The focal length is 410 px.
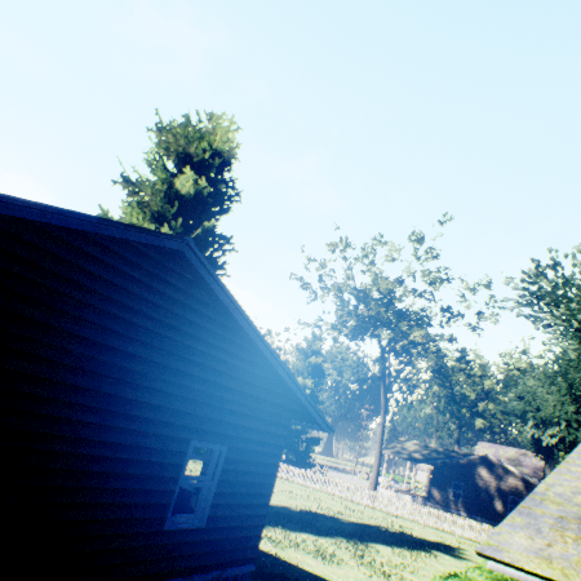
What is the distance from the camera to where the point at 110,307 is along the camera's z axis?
662 centimetres

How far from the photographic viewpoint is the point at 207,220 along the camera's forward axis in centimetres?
2299

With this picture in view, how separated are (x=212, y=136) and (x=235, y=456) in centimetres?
2068

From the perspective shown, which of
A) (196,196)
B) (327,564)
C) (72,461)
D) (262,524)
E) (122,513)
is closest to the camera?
(72,461)

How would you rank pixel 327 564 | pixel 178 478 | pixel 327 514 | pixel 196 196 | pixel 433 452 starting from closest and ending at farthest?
pixel 178 478, pixel 327 564, pixel 196 196, pixel 327 514, pixel 433 452

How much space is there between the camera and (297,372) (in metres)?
47.5

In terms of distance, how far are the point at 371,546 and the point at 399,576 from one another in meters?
3.81

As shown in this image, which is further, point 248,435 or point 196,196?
point 196,196

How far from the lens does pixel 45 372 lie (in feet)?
19.3

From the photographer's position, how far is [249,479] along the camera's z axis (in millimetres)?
9202

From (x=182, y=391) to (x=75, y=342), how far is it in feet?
7.19

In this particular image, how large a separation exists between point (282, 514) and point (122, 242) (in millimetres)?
19388

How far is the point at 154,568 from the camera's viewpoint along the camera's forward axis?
721 centimetres

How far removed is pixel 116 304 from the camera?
22.0 feet

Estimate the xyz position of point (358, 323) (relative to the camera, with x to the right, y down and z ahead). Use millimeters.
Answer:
(6138, 3057, 36702)

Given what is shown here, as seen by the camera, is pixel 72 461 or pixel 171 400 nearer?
pixel 72 461

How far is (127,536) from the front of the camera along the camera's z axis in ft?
22.3

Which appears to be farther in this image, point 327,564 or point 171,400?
point 327,564

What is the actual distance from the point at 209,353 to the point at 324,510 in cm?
2218

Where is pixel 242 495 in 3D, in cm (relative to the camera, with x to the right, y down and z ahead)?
(-107, 457, 900)

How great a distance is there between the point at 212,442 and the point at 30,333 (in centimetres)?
403

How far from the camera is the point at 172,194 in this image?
21557mm

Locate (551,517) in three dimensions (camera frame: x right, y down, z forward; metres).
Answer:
(2.60, 2.26, 3.79)
